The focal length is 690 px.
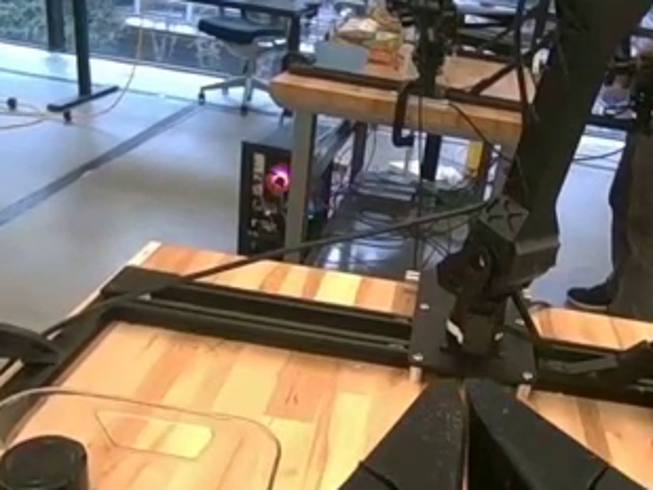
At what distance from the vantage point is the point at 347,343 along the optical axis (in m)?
0.683

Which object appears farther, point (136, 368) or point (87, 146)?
point (87, 146)

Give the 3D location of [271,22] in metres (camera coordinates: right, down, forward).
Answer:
(-0.310, -1.311, 4.202)

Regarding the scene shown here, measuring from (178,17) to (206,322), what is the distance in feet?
14.539

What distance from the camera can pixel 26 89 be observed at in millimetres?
4674

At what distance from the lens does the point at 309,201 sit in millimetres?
2086

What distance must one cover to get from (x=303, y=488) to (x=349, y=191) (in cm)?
243.8

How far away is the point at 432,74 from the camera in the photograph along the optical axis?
188.9 centimetres

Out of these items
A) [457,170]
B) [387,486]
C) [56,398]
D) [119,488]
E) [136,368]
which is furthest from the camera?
[457,170]

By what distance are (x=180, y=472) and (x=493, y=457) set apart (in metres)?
0.483

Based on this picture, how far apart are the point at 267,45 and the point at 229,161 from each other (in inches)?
31.60

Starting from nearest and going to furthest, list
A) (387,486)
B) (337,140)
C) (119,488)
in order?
(387,486)
(119,488)
(337,140)

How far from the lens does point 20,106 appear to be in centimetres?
436.2

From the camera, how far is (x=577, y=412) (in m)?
0.622

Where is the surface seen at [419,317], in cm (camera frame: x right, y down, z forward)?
(9.9, 7.7, 71.6)

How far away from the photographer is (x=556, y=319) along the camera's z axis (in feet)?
2.573

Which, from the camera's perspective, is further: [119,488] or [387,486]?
[119,488]

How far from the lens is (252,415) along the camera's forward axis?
590 mm

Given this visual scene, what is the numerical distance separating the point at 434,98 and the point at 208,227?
148.2 cm

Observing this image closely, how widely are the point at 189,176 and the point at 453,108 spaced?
6.865ft

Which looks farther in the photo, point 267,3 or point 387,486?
point 267,3

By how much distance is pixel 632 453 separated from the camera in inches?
22.58

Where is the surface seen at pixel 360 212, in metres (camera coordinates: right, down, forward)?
(0.142, -0.128, 2.770)
